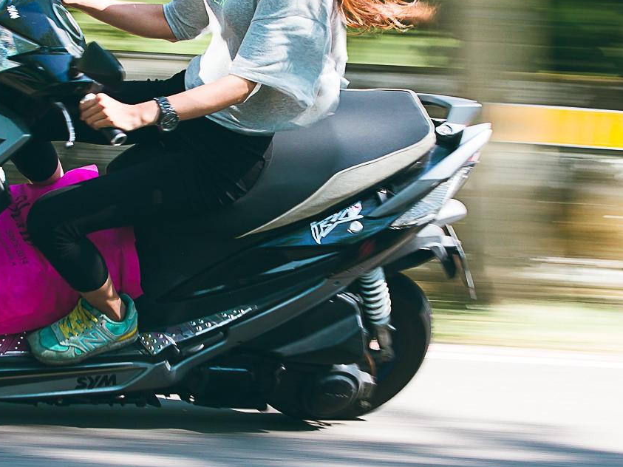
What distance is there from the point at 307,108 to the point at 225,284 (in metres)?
0.62

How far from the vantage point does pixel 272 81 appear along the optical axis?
4.47m

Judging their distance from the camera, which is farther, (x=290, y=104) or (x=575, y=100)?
(x=575, y=100)

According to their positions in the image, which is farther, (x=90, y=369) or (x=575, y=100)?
(x=575, y=100)

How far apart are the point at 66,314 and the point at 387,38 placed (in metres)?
4.82

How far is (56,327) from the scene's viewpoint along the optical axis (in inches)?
185

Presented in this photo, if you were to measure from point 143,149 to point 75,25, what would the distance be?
1.50ft

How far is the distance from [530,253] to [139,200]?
3.55m

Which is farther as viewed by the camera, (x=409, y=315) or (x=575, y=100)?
(x=575, y=100)

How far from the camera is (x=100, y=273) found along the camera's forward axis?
462cm

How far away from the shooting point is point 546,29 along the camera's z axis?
29.8 ft

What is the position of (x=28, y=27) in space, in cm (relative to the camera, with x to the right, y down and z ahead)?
(-83, -61, 447)

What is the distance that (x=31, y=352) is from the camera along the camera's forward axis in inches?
185

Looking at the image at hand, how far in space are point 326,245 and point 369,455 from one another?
0.66 m

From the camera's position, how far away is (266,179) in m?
4.77

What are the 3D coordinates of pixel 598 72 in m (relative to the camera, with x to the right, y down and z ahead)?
(1.70, -0.96, 9.23)

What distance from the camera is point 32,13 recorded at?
4487 millimetres

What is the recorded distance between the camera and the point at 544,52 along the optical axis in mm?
8977

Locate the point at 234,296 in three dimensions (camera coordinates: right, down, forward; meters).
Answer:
(-0.24, 0.20, 4.81)

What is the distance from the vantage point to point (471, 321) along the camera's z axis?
284 inches

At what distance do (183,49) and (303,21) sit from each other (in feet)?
14.1
